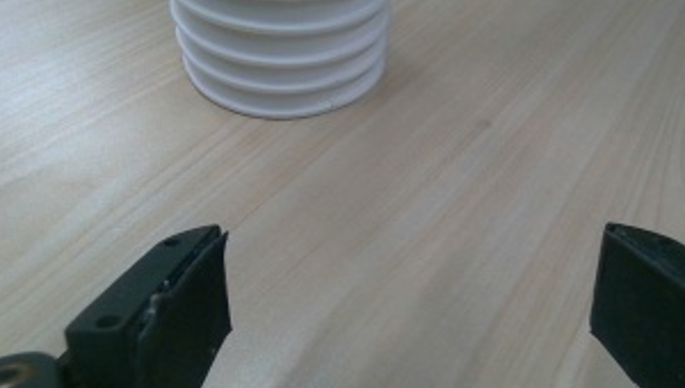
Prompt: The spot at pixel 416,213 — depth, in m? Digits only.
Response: 0.166

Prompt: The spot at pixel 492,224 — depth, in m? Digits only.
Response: 0.164

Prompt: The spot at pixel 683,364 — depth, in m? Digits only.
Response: 0.068

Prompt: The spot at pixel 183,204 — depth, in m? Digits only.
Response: 0.164

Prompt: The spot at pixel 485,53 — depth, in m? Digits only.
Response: 0.234

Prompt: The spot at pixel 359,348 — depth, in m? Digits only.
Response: 0.133

